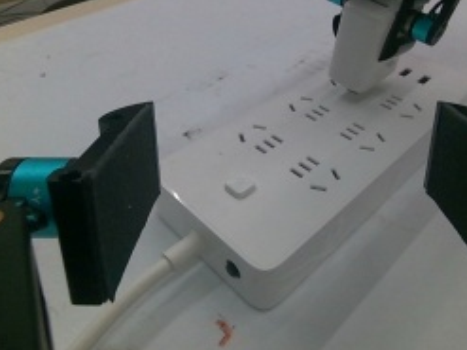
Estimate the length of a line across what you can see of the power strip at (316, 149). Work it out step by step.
Physical size ≈ 8.9 cm
Opposite edges: (271, 101), (375, 211)
Apparent size = sqrt((375 - 271)^2 + (211 - 101)^2) = 151 px
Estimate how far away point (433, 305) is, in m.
0.18
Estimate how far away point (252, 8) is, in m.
0.47
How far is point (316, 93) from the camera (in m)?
0.27
